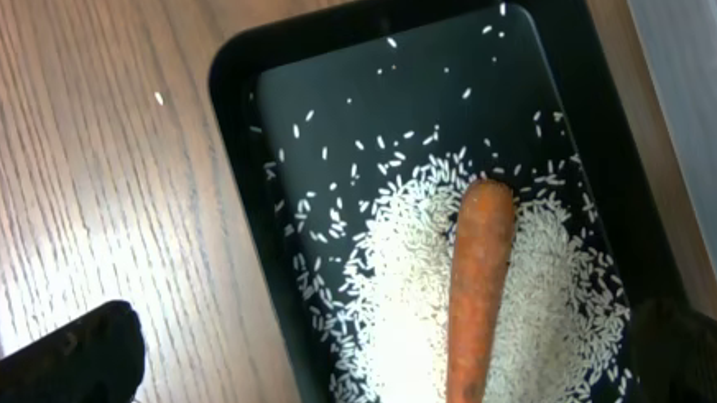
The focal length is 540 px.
To keep the carrot in the shot while discarding one half, right or left, which half goes?
left
To set a sponge in the opposite half of the image from the carrot, should the robot put it in the right or left half?
left
If the hand sits mid-frame, which side of it, left or right, has more room to spare because of the black tray at pixel x=531, y=61?
left
Should a planner that only sees the right half of the picture be able to grasp the black tray at pixel x=531, y=61?
yes
